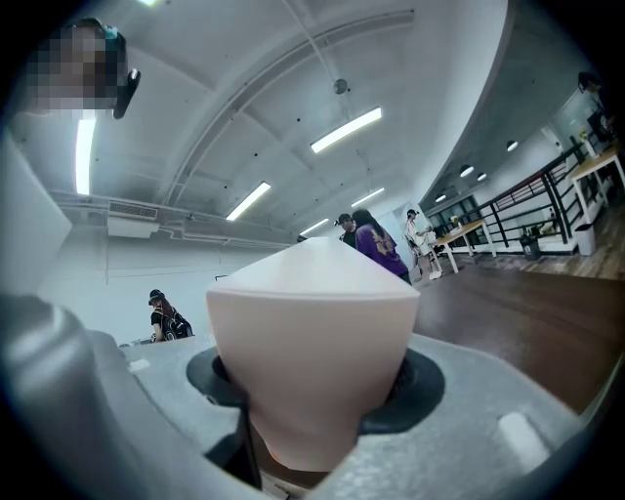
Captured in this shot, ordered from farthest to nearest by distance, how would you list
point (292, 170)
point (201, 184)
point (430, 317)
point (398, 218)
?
point (398, 218) → point (292, 170) → point (201, 184) → point (430, 317)

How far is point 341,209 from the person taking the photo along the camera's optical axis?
5951 mm

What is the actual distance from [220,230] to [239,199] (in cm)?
98.5

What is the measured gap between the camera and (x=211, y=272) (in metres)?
3.26

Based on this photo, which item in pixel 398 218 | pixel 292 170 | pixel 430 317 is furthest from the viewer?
pixel 398 218

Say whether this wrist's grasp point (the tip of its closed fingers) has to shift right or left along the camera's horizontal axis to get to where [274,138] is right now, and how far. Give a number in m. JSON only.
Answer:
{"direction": "left", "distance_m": 0.709}

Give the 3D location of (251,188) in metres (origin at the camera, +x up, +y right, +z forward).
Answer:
(1.620, -1.578, 3.414)

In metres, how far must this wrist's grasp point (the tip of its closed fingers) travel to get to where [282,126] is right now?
3.15

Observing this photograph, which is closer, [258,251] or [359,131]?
[359,131]

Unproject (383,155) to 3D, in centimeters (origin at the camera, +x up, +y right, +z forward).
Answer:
(291.7, 209.3, 372.8)

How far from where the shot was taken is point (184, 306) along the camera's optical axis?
241.4 cm

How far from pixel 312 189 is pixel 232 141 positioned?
2.80 m

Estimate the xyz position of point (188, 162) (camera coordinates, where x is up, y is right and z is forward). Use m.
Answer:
(1.558, -2.152, 1.857)

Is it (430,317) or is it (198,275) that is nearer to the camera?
(430,317)

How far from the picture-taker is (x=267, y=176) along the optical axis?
10.586 ft

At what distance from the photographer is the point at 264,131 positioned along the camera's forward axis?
2050 mm

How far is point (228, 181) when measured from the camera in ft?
9.33

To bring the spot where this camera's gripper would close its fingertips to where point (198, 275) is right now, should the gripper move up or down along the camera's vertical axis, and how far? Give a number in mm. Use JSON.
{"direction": "down", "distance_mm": 496}

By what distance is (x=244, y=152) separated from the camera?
2.38 m

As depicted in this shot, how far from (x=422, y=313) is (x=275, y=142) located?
3.27 metres

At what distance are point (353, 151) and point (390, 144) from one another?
1.16 metres

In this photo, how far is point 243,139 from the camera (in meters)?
2.09

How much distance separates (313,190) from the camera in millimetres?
4516

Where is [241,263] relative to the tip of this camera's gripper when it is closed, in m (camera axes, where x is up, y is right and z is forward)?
(-0.263, -2.149, 4.053)

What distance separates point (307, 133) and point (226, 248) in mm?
3579

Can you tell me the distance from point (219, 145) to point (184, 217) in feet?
5.93
